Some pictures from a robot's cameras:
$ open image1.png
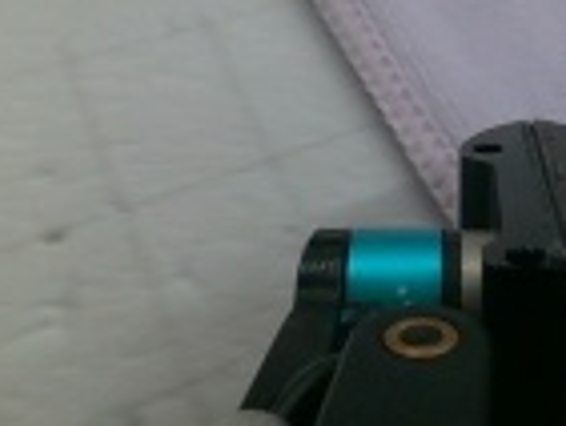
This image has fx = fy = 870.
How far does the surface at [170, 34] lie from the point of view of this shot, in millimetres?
129 millimetres
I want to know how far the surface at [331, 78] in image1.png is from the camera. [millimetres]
127 millimetres
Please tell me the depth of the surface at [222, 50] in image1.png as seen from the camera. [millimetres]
128 millimetres
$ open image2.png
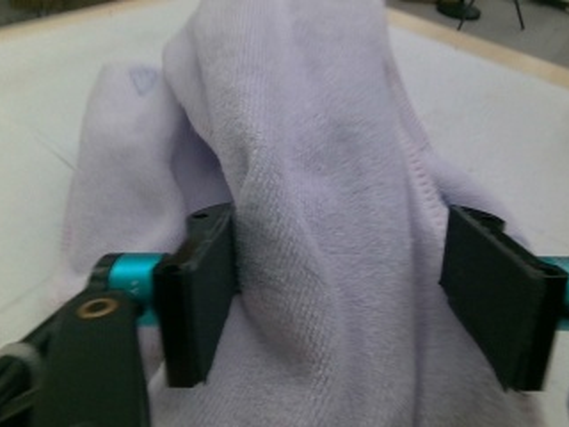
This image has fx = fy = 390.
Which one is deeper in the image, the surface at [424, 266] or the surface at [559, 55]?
the surface at [559, 55]
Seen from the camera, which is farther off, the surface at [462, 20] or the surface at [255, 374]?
the surface at [462, 20]
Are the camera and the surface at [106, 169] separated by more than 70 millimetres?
yes
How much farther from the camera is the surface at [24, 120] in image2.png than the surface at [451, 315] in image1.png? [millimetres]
163 millimetres
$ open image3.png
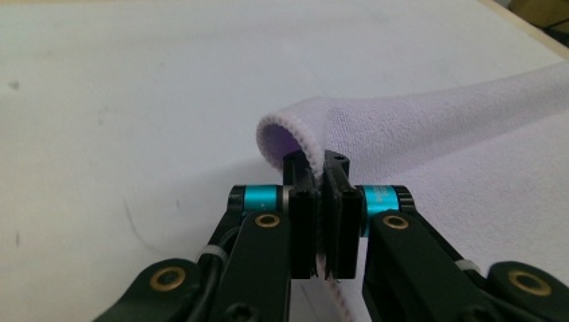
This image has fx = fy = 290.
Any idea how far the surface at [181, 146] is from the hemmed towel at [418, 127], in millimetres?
139 millimetres
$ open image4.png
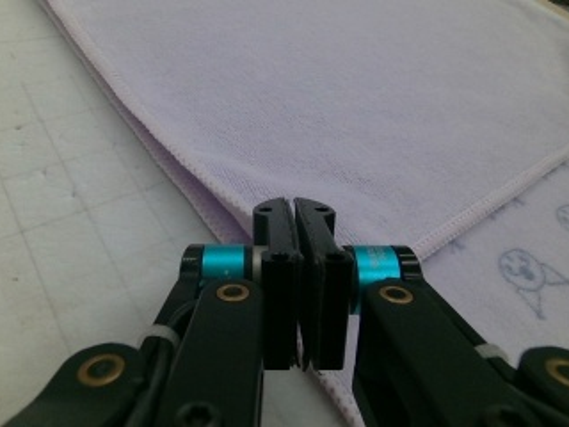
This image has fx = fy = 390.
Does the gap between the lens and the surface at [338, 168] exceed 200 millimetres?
no
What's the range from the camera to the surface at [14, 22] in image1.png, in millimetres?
129 millimetres
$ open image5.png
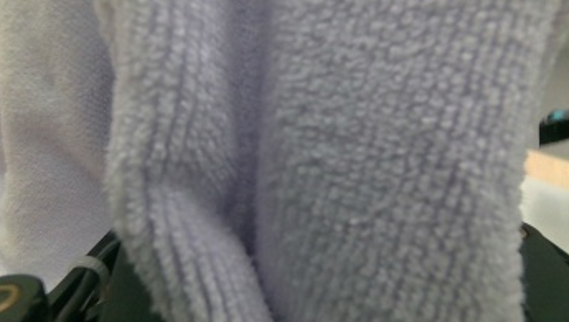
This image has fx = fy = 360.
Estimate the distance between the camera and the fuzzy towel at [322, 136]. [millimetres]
56 millimetres
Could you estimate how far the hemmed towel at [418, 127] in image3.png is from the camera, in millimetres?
173 millimetres
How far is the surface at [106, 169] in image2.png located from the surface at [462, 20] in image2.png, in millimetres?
2612 millimetres
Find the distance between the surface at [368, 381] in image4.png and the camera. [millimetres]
73 millimetres
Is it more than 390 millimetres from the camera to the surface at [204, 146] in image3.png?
no
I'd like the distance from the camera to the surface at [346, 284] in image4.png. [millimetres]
77 millimetres
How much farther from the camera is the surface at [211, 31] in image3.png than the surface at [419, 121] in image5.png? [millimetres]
187 millimetres
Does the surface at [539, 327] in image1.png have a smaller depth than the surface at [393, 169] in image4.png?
yes
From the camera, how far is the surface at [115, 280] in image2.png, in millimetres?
77 millimetres
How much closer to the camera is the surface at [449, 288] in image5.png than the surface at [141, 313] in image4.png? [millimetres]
55 millimetres
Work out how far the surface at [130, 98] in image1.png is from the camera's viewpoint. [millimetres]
124 millimetres
